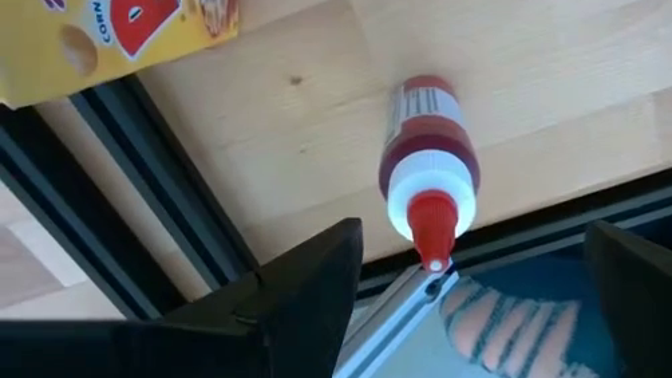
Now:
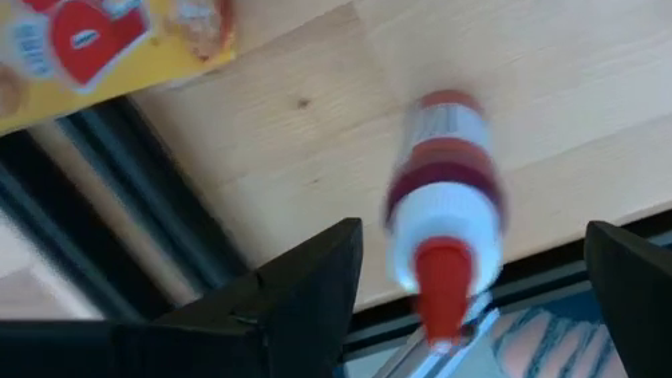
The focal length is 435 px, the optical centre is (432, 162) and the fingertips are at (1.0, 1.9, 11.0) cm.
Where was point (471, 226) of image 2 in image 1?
[456, 184]
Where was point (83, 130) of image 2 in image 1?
[93, 104]
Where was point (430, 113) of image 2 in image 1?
[413, 94]
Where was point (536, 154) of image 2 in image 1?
[500, 135]
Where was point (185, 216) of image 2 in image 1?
[180, 180]
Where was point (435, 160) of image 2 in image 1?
[424, 132]
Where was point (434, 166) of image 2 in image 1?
[424, 137]
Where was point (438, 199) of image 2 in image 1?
[429, 162]
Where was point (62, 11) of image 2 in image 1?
out of view
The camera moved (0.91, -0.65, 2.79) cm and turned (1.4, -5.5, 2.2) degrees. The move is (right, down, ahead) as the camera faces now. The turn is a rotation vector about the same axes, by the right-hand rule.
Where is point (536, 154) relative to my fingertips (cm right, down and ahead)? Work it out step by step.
Same point in image 1: (500, 135)
Lens distortion: small
Corrected for the turn = (500, 135) rotated by (-1.4, 5.5, -2.2) degrees = (543, 142)
Shift in y = 142 - 154 = -12 px
Pixels from centre = 142 - 162 = -20 px
Depth = (focal length * move down - pixels from centre * move ahead) / shift = (435 * (-0.65) - (-20) * 2.79) / (-12) = (-282.75 - (-55.8)) / (-12) = -226.95 / (-12) = 18.9 cm
Right of the camera = (x - centre x) * depth / focal length = (536 - 432) * 18.9 / 435 = 4.5 cm
Down from the camera = (y - centre y) * depth / focal length = (154 - 162) * 18.9 / 435 = -0.3 cm
Offset = (right, down, depth) - fingertips = (4.5, -0.3, 18.9) - (1.0, 1.9, 11.0) = (3.5, -2.2, 7.9) cm
Between the fingers? no
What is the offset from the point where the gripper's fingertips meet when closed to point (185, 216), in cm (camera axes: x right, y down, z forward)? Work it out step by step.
Same point in image 1: (180, 180)
Lens distortion: small
Corrected for the turn = (180, 180) rotated by (-1.4, 5.5, -2.2) degrees = (234, 198)
Shift in x = 234 - 185 = 49 px
Pixels from centre = 234 - 432 = -198 px
Depth = (focal length * move right - pixels from centre * move ahead) / shift = (435 * 0.91 - (-198) * 2.79) / 49 = (395.85 - (-552.42)) / 49 = 948.27 / 49 = 19.4 cm
Right of the camera = (x - centre x) * depth / focal length = (185 - 432) * 19.4 / 435 = -11.0 cm
Down from the camera = (y - centre y) * depth / focal length = (216 - 162) * 19.4 / 435 = 2.4 cm
Offset = (right, down, depth) - fingertips = (-11.0, 2.4, 19.4) - (1.0, 1.9, 11.0) = (-12.0, 0.5, 8.4) cm
Between the fingers? no
